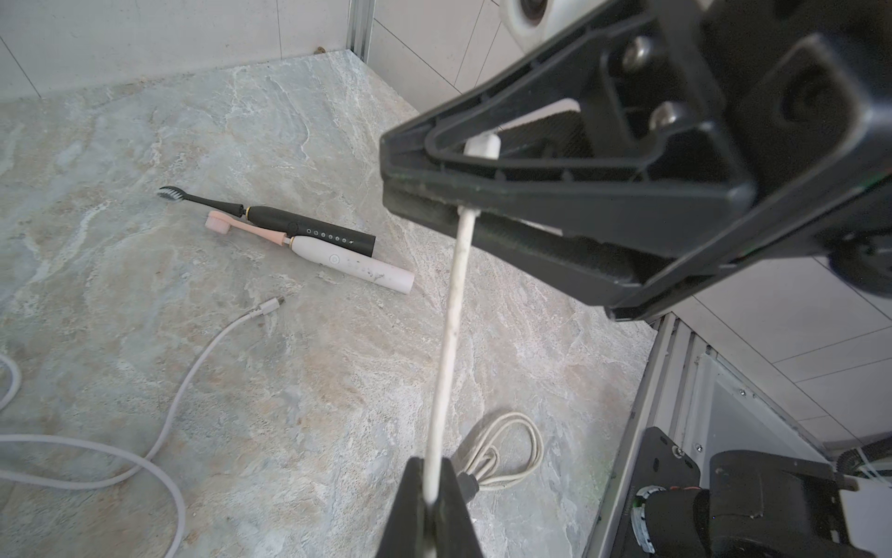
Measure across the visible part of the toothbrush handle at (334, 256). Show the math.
True size ≈ 13.1 cm
Edge pixels: (291, 241), (412, 284)
Size in pixels = sqrt((412 - 291)^2 + (284 - 241)^2) = 128 px
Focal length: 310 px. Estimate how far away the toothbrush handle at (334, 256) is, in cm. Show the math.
Distance = focal length * true size / size in pixels = 310 * 13.1 / 128 = 31.7 cm
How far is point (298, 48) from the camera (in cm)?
50.9
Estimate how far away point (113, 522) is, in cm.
19.8
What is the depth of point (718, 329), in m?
0.459
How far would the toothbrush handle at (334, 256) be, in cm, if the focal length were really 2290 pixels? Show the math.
Distance = focal length * true size / size in pixels = 2290 * 13.1 / 128 = 234.4 cm
